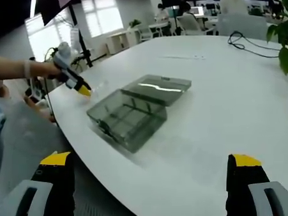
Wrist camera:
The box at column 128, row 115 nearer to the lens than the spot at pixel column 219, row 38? Yes
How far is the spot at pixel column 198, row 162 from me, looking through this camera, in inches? 7.6 in
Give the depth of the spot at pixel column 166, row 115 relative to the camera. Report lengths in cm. 28.9 cm
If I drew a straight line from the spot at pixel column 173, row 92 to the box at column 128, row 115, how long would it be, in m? 0.127 m
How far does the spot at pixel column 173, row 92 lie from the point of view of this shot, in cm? 32.7 cm
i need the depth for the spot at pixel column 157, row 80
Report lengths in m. 0.406 m
